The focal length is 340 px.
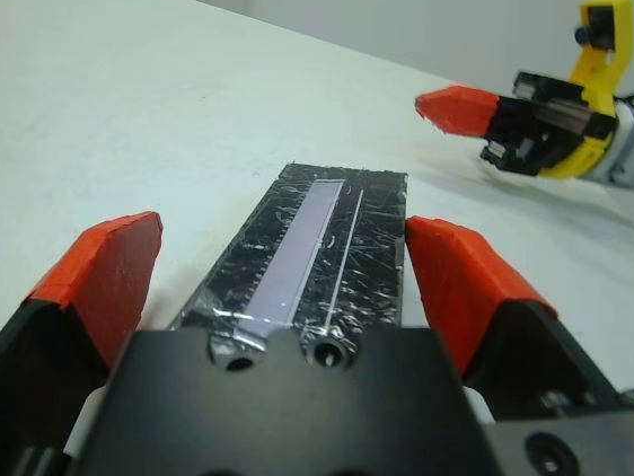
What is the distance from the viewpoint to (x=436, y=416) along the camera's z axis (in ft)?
0.16

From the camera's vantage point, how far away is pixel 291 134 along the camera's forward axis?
292 mm

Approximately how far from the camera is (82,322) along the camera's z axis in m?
0.07

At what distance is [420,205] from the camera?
0.25 metres

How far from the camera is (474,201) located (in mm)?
274

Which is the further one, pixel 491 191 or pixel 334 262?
pixel 491 191

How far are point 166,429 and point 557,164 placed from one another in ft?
1.06

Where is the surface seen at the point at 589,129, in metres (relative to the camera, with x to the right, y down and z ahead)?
(0.167, -0.067, 0.226)

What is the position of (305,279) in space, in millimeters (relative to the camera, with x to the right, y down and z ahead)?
(-3, 12, 98)

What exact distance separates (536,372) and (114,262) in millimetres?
103

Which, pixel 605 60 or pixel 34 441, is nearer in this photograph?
pixel 34 441

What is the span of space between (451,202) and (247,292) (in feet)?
0.70

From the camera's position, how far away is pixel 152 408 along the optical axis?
0.05 metres

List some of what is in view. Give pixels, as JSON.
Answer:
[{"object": "lid", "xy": [317, 225]}]

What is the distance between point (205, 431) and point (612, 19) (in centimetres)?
33.4

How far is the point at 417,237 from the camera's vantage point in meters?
0.12

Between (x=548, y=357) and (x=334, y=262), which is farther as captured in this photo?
(x=334, y=262)

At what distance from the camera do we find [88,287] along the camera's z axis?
0.244 ft
